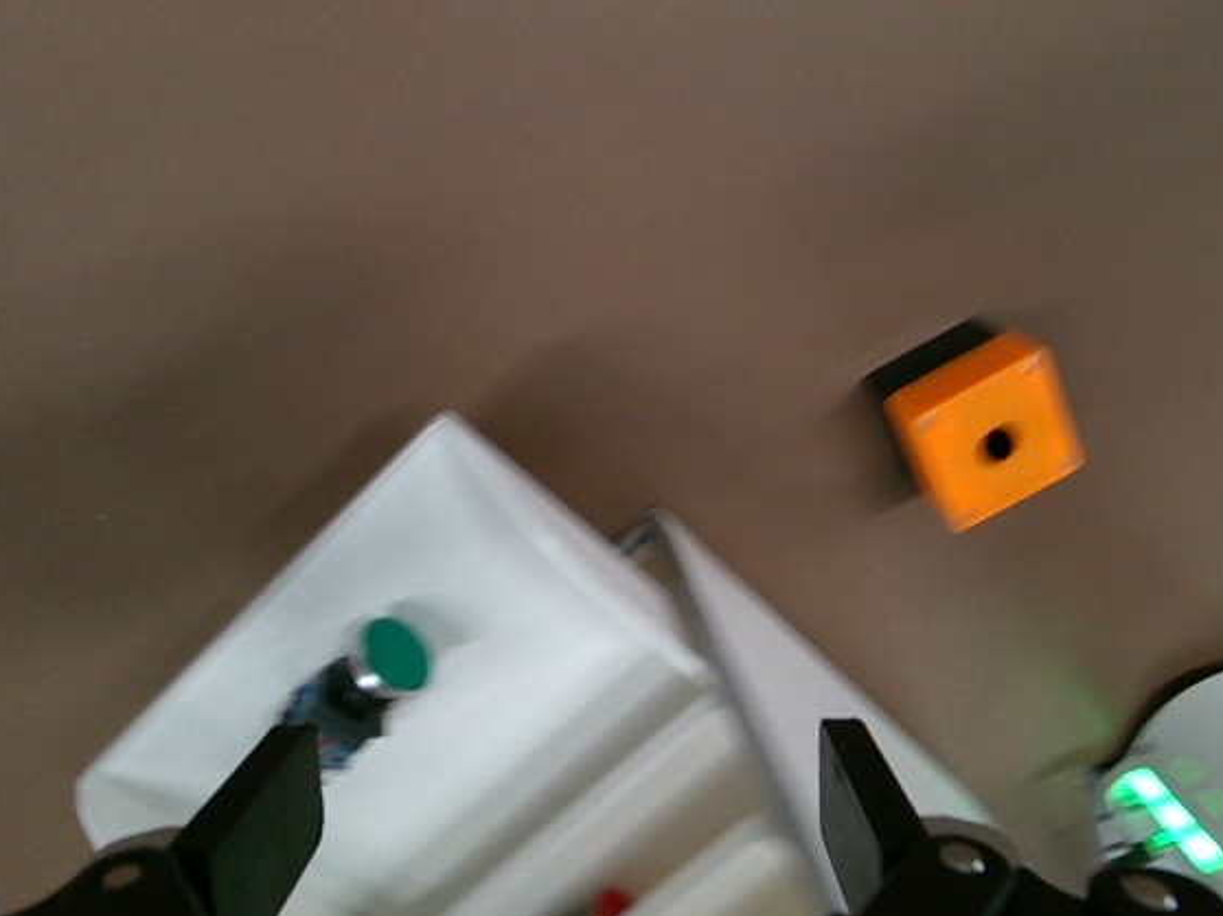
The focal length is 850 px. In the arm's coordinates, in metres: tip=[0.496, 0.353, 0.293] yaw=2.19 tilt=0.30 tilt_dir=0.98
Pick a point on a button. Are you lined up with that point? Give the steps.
Button: at (369, 671)
Going straight down, the gripper lands at: (534, 321)
Offset right in the image ≈ -0.089 m
Offset up in the image ≈ -0.145 m
Image right, in the arm's axes = (cos(yaw), sin(yaw)) = (cos(2.19), sin(2.19)) = (-0.580, 0.814)
Image up, in the arm's axes = (-sin(yaw), cos(yaw)) = (-0.814, -0.580)
Move = offset right × image right + offset up × image up = -0.089 × (-0.580, 0.814) + (-0.145) × (-0.814, -0.580) = (0.170, 0.012) m
Target = tip + move = (0.496, 0.353) + (0.170, 0.012) = (0.666, 0.365) m
Distance to move = √(0.170² + 0.012²) = 0.170 m
Lined up (within 0.02 m)? 0.170 ≥ 0.02, so no
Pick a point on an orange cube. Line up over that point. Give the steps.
Orange cube: at (987, 428)
Going straight down, the gripper lands at: (534, 321)
Offset right in the image ≈ 0.223 m
Offset up in the image ≈ -0.050 m
Image right, in the arm's axes = (cos(yaw), sin(yaw)) = (cos(2.19), sin(2.19)) = (-0.580, 0.814)
Image up, in the arm's axes = (-sin(yaw), cos(yaw)) = (-0.814, -0.580)
Move = offset right × image right + offset up × image up = 0.223 × (-0.580, 0.814) + (-0.050) × (-0.814, -0.580) = (-0.089, 0.211) m
Target = tip + move = (0.496, 0.353) + (-0.089, 0.211) = (0.407, 0.564) m
Distance to move = √((-0.089)² + 0.211²) = 0.229 m
Lined up already (within 0.02 m)? 0.229 ≥ 0.02, so no
